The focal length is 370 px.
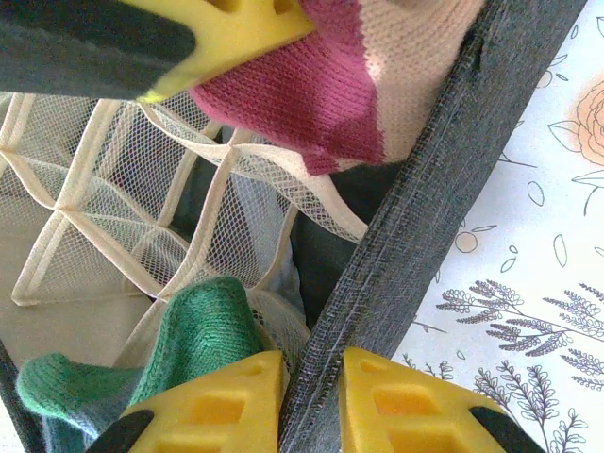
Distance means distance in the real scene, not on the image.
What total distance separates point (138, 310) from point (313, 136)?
0.719 feet

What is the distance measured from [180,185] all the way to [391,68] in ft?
0.68

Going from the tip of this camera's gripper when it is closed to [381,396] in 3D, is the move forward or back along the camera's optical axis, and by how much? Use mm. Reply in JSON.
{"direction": "back", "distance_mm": 22}

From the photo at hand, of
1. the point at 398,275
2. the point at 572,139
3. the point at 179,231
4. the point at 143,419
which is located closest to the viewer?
the point at 143,419

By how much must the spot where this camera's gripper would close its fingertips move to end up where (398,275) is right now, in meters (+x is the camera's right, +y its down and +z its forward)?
(0.024, -0.022, 0.007)

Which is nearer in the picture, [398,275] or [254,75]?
[254,75]

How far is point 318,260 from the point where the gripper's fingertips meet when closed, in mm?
103

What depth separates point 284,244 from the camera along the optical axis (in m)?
0.20

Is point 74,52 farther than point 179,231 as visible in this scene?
No

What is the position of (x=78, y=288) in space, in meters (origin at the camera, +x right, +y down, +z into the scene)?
(-0.144, 0.040, 0.233)

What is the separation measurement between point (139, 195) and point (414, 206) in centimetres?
20.4

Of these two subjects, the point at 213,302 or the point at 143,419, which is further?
the point at 213,302

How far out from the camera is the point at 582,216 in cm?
14.3

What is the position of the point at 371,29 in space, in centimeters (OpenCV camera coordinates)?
(1.1, -3.3, 6.2)

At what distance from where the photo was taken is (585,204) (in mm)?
143

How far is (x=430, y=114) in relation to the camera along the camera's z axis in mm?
78

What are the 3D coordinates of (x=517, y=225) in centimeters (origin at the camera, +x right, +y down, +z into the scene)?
(9.0, 0.0, 15.4)

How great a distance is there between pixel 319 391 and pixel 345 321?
0.056ft

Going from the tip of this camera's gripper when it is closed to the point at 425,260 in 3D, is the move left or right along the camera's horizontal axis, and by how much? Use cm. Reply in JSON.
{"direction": "right", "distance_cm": 3.8}

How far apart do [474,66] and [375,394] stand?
0.225 ft

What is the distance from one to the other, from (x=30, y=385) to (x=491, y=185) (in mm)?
192

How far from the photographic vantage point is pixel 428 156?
0.261ft

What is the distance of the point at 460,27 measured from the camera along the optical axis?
0.07 metres

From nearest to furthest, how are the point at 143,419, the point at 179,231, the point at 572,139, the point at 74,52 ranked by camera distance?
the point at 74,52, the point at 143,419, the point at 572,139, the point at 179,231

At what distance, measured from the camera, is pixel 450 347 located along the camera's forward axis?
161 millimetres

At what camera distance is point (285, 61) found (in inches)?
2.81

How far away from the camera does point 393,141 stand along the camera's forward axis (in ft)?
0.29
